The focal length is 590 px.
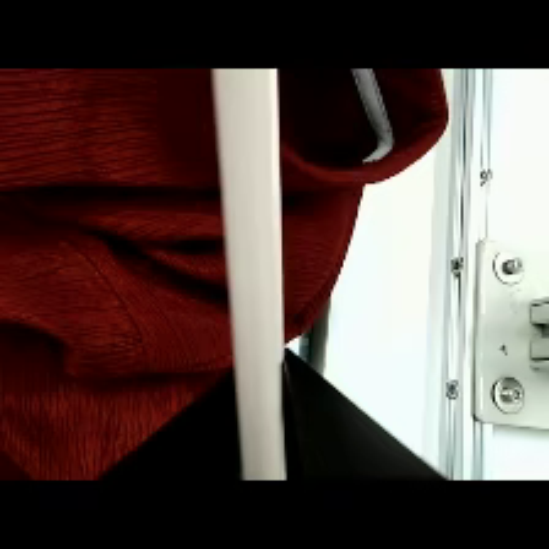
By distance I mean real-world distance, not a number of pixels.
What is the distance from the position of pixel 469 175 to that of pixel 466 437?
6.02 inches

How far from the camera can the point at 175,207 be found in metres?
0.203

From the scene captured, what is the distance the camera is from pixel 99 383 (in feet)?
0.722

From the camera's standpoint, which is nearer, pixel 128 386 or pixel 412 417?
pixel 128 386

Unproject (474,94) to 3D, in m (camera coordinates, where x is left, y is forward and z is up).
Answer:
(-0.137, 0.368, 0.119)

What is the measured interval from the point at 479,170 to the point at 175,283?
22.3 centimetres

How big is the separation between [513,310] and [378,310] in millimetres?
75

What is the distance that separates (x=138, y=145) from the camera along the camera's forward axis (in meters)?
0.184

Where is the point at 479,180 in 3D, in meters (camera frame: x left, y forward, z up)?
(-0.134, 0.351, 0.062)

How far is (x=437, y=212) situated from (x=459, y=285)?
4.5 cm

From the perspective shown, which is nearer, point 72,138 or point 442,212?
point 72,138

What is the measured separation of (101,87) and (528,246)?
263mm

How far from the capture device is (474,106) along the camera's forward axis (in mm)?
366

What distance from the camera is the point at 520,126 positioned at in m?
0.374

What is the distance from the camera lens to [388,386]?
1.005ft

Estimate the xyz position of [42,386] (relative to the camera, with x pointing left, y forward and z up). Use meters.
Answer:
(0.079, 0.217, -0.038)

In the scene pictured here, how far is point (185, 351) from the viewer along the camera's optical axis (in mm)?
212

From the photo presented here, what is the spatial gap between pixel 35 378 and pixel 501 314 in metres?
0.237

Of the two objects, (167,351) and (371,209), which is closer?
(167,351)

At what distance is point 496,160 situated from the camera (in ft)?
1.181

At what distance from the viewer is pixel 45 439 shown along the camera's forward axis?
0.701ft
